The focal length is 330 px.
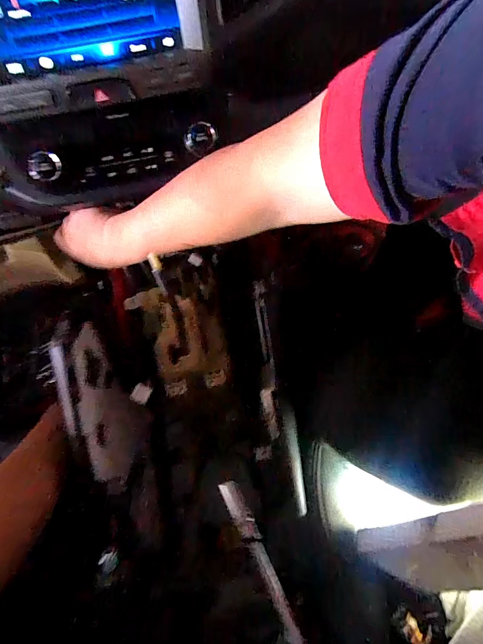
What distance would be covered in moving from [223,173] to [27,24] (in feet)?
0.724

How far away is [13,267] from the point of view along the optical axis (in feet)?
2.539

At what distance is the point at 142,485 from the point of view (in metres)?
0.589

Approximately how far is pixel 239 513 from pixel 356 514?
212 mm

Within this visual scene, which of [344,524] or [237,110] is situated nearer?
[237,110]

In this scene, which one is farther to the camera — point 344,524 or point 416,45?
point 344,524

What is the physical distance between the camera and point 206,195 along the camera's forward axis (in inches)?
11.75

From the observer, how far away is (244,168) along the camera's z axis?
0.274 m

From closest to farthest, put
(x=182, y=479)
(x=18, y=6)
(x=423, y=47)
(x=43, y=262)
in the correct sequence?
(x=423, y=47) < (x=18, y=6) < (x=182, y=479) < (x=43, y=262)

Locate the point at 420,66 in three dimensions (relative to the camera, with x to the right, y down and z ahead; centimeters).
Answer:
(10.3, -14.6, 18.6)

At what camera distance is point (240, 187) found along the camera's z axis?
0.285 metres

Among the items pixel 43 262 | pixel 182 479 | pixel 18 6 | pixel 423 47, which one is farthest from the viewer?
pixel 43 262

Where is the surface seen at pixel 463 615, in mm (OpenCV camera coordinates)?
(266, 352, 418)

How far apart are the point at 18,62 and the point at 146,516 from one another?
0.633 metres

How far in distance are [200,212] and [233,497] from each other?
0.257m

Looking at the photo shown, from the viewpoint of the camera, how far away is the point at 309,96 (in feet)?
1.186

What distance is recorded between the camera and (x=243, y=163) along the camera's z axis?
27.3cm

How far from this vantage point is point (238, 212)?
0.306 m

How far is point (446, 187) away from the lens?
221mm

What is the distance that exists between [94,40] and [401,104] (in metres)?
0.288

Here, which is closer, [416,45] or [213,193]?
[416,45]

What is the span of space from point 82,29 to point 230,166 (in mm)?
194

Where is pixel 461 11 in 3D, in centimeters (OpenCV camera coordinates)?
(11.8, -16.6, 17.3)
